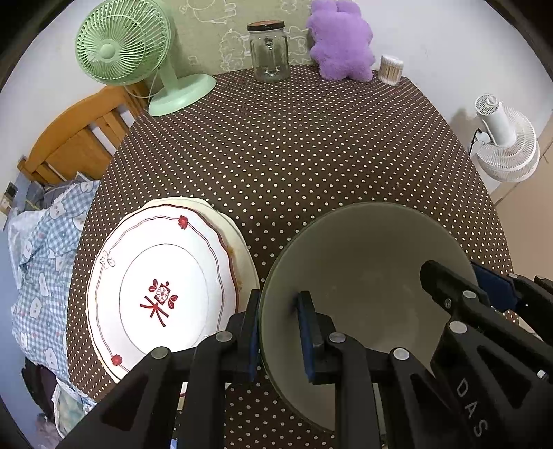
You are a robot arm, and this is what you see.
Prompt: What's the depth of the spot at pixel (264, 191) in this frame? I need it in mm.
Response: 238 millimetres.

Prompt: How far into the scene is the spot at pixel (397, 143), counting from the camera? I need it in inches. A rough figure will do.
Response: 10 inches.

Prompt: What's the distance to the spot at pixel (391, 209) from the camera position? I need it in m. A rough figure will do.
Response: Approximately 0.11 metres.

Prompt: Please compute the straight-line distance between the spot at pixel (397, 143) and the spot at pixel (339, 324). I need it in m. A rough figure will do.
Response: They're about 0.27 metres apart.

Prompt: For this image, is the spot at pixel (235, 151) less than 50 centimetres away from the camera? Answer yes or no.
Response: yes

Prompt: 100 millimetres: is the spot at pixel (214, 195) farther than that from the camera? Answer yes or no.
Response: yes

